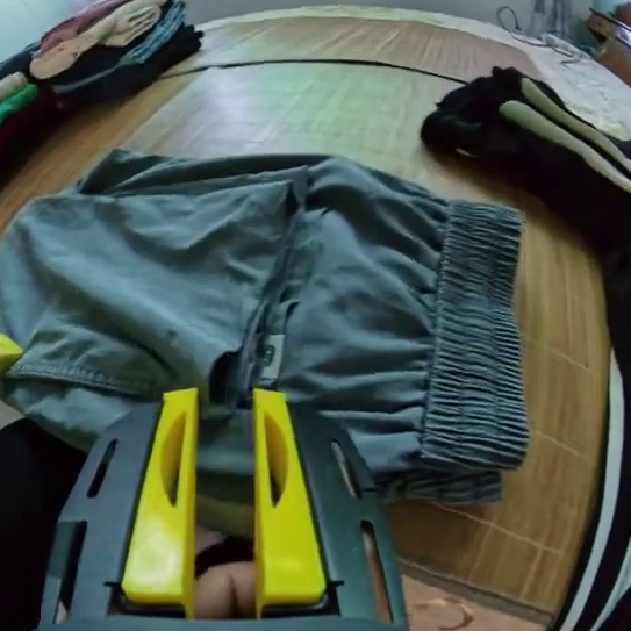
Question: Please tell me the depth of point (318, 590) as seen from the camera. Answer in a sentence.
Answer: Point (318, 590) appears at a camera distance of 0.050 metres.

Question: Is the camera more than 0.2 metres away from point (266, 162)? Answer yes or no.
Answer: yes

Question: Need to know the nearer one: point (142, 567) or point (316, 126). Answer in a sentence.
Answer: Looking at point (142, 567) and point (316, 126), the camera sits closer to point (142, 567).

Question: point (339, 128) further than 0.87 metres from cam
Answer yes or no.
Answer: no

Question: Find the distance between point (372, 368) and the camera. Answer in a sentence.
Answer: The camera sees point (372, 368) at a depth of 0.198 metres.

